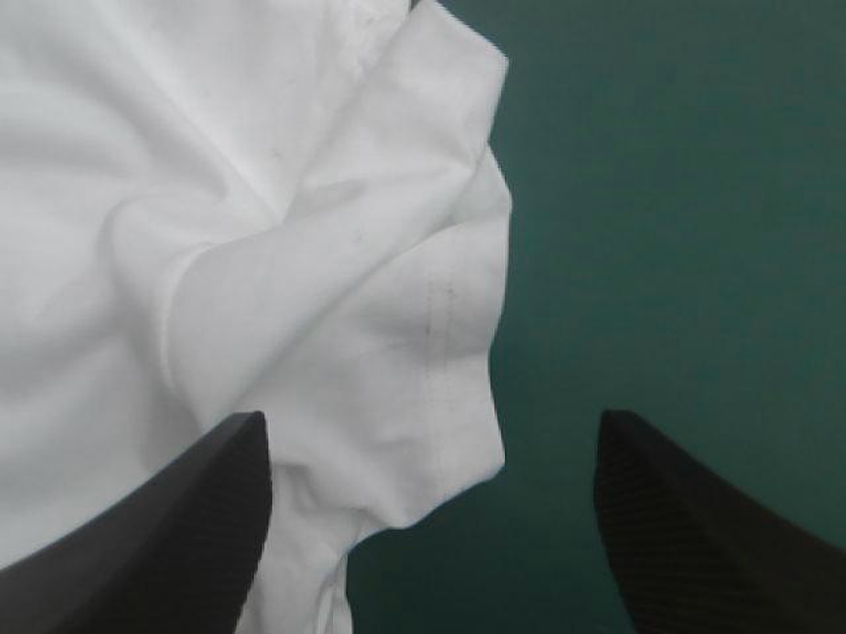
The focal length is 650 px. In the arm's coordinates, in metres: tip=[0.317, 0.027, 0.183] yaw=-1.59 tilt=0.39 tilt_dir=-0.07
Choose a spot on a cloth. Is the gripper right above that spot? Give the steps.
Cloth: at (257, 201)
Where the gripper would land: (418, 394)
Error right in the image ~ -0.056 m
Error up in the image ~ 0.063 m
Image right, in the arm's axes = (cos(yaw), sin(yaw)) = (cos(-1.59), sin(-1.59)) = (-0.019, -1.000)
Image up, in the arm's axes = (-sin(yaw), cos(yaw)) = (1.000, -0.019)
Move = error right * image right + error up * image up = -0.056 * (-0.019, -1.000) + 0.063 * (1.000, -0.019) = (0.064, 0.055) m
Target = tip + move = (0.317, 0.027) + (0.064, 0.055) = (0.381, 0.082) m
Length of the move = sqrt(0.064**2 + 0.055**2) = 0.084 m
Lined up (within 0.02 m)? 0.084 >= 0.02, so no
